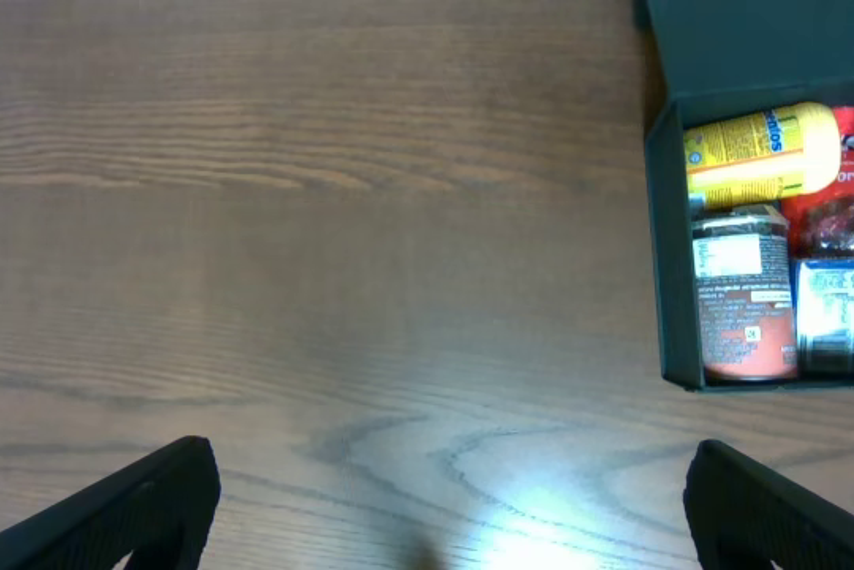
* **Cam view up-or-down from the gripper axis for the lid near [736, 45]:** up
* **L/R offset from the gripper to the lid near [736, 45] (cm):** 18.3 to the right
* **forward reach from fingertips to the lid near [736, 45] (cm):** 28.4
